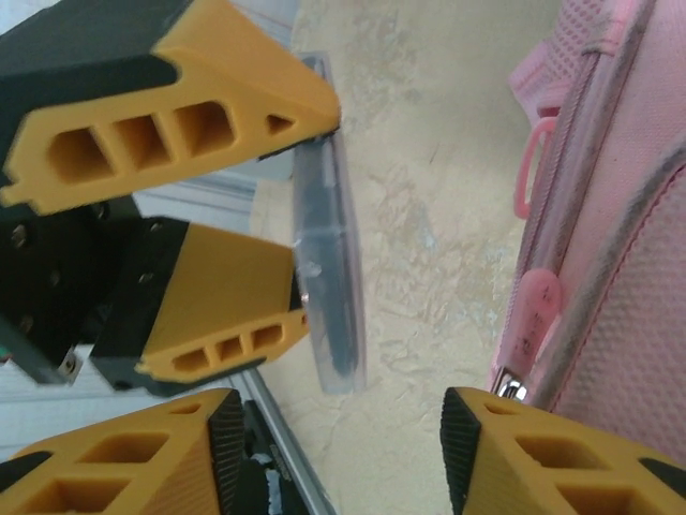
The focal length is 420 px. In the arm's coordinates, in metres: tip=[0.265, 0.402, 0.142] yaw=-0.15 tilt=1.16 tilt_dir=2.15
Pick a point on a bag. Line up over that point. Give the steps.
Bag: pixel (631, 236)
Spot straight below the gripper: (626, 395)
Gap right in the image ≈ 0.050 m
Gap up in the image ≈ 0.032 m
Image right, in the arm's axes = (cos(yaw), sin(yaw)) = (cos(-0.15), sin(-0.15)) = (0.989, -0.149)
Image up, in the arm's axes = (-sin(yaw), cos(yaw)) = (0.149, 0.989)
Move = gap right · image right + gap up · image up = 0.050 · (0.989, -0.149) + 0.032 · (0.149, 0.989) = (0.054, 0.024) m
Target = tip + move = (0.265, 0.402) + (0.054, 0.024) = (0.319, 0.426) m
Length of the move = √(0.054² + 0.024²) = 0.059 m
Lined up before moving (within 0.02 m)? 0.059 ≥ 0.02, so no
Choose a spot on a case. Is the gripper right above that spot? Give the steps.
Case: pixel (326, 291)
Spot straight below the gripper: (626, 395)
Gap right in the image ≈ 0.015 m (as if seen from straight overhead; perspective puts the point's pixel left of the landing spot)
Gap up in the image ≈ 0.022 m
Image right, in the arm's axes = (cos(yaw), sin(yaw)) = (cos(-0.15), sin(-0.15)) = (0.989, -0.149)
Image up, in the arm's axes = (-sin(yaw), cos(yaw)) = (0.149, 0.989)
Move = gap right · image right + gap up · image up = 0.015 · (0.989, -0.149) + 0.022 · (0.149, 0.989) = (0.018, 0.020) m
Target = tip + move = (0.265, 0.402) + (0.018, 0.020) = (0.283, 0.422) m
Length of the move = √(0.018² + 0.020²) = 0.027 m
Lined up (within 0.02 m)? 0.027 ≥ 0.02, so no
